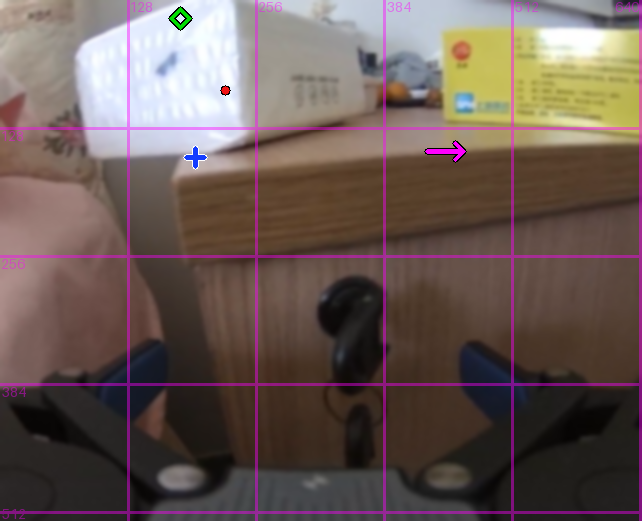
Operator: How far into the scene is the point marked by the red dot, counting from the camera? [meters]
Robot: 0.146 m
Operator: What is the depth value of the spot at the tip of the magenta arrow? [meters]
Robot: 0.134 m
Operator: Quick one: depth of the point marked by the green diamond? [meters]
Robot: 0.143 m
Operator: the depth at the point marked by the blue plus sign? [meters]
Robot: 0.151 m
